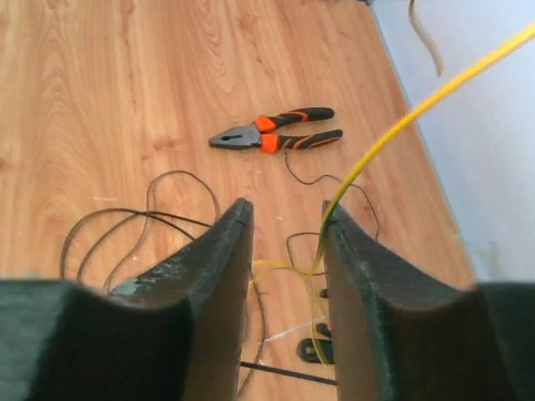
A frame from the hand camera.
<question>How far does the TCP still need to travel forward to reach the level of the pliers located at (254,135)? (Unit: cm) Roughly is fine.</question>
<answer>30 cm</answer>
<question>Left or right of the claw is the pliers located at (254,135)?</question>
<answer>left</answer>
